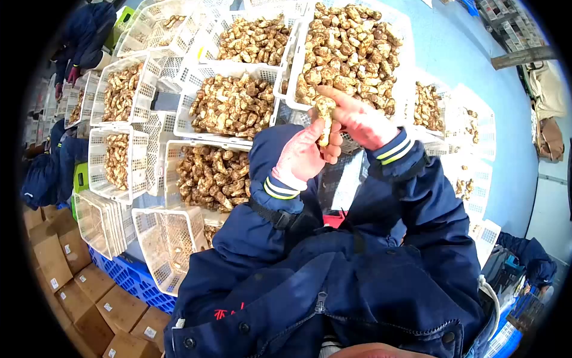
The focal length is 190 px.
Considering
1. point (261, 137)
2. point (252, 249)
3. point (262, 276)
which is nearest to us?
point (262, 276)

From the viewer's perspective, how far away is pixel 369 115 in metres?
0.261

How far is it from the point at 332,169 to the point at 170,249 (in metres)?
0.933

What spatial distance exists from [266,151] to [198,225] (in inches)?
20.18

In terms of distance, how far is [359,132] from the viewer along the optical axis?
27.1cm

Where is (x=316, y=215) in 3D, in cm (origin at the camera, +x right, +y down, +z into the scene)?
(7.8, 9.4, 46.5)

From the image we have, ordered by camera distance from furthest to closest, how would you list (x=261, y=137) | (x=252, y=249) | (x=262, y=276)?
(x=261, y=137)
(x=252, y=249)
(x=262, y=276)

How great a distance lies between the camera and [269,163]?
1.310ft

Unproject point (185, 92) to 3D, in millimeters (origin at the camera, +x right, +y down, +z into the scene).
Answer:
(-482, -406, 708)

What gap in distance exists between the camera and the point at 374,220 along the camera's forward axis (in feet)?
1.604

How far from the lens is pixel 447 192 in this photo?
225 mm

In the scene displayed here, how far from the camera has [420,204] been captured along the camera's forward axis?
0.254 metres

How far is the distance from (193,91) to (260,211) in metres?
0.794

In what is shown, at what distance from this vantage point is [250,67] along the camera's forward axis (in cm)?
69.9

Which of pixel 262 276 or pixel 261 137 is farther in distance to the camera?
pixel 261 137

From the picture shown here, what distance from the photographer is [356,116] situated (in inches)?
9.95

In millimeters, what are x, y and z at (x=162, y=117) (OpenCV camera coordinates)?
(-593, -289, 700)

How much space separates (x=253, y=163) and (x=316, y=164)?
162mm

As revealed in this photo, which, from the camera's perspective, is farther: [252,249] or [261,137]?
[261,137]

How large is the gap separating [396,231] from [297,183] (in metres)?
0.332

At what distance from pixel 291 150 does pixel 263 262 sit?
0.656 feet

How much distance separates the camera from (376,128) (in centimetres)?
24.9
